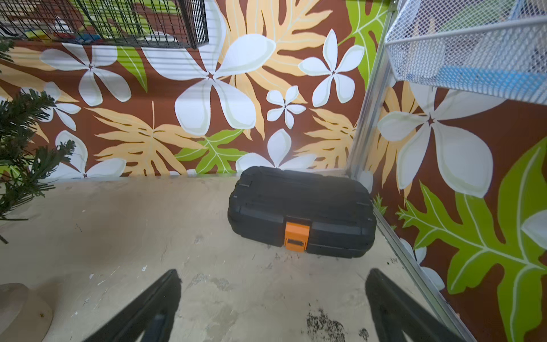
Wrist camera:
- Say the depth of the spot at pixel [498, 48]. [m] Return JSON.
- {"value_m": 0.146}
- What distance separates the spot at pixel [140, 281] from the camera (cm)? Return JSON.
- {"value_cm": 27.8}
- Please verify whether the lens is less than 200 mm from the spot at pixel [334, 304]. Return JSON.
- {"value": false}
